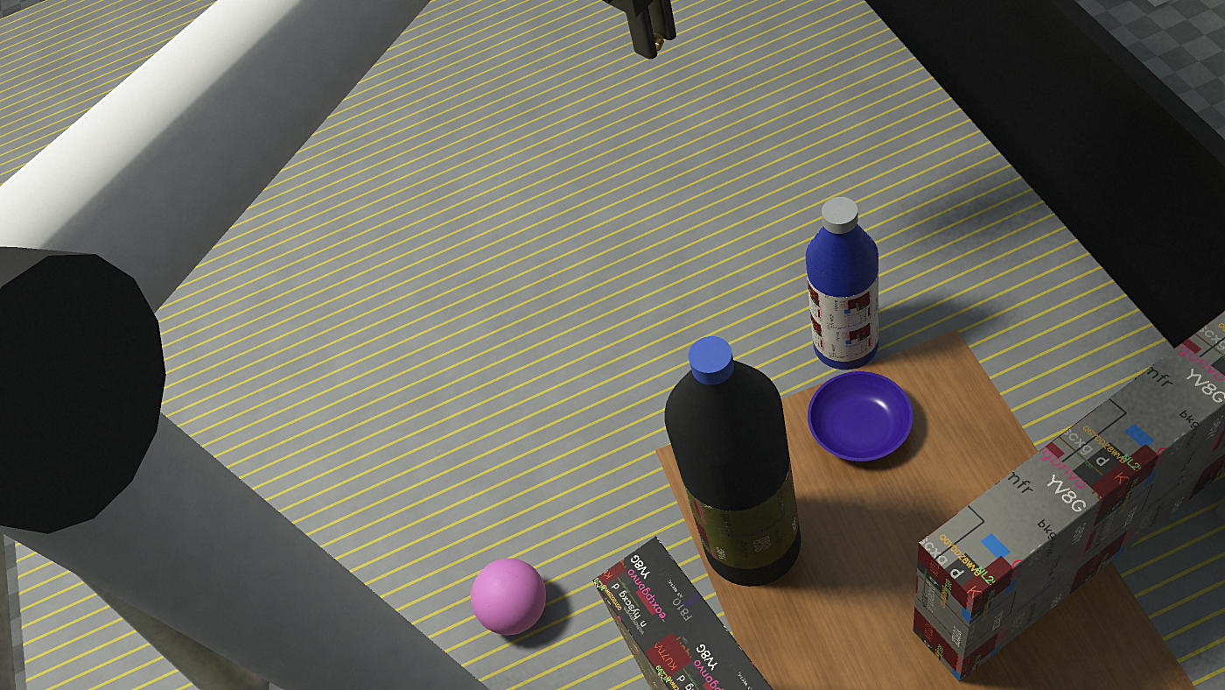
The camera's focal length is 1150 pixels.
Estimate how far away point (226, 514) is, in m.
0.390
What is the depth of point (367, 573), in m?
1.097
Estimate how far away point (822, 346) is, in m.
1.103
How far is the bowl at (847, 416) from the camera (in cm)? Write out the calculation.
Real size ≈ 9.6 cm
Endpoints: (808, 416), (913, 416)
Size in the image = 913 - 808 = 105 px
Distance from the camera = focal length · real size / size in the image = 1150 · 9.6 / 105 = 105.1 cm
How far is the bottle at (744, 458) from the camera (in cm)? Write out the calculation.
Real size ≈ 8.3 cm
Endpoints: (680, 471), (788, 450)
Size in the image = √((788 - 680)² + (471 - 450)²) = 110 px
Distance from the camera = focal length · real size / size in the image = 1150 · 8.3 / 110 = 86.8 cm
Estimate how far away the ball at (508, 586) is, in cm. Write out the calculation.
Real size ≈ 6.4 cm
Endpoints: (508, 559), (508, 634)
Size in the image = 634 - 559 = 75 px
Distance from the camera = focal length · real size / size in the image = 1150 · 6.4 / 75 = 98.1 cm
